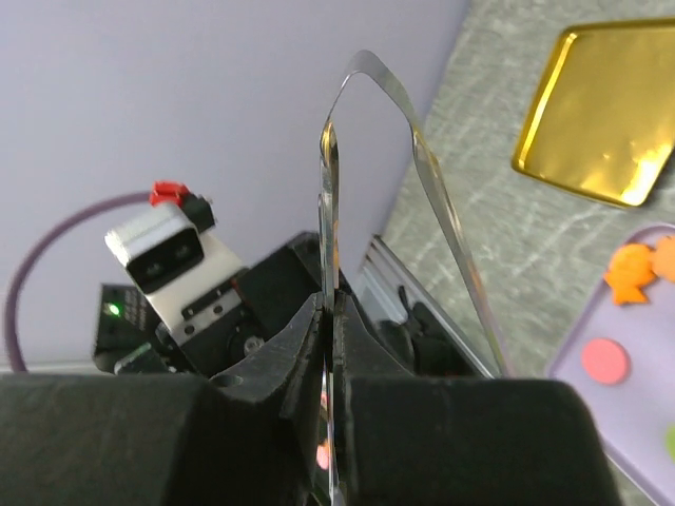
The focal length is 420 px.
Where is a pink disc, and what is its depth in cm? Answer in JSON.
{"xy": [605, 361], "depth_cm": 41.1}
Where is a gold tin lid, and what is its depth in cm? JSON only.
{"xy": [596, 139], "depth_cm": 44.4}
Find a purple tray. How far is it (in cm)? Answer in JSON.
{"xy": [634, 410], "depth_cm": 38.9}
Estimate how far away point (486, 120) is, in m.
0.59
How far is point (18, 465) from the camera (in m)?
0.03
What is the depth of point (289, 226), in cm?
75.0
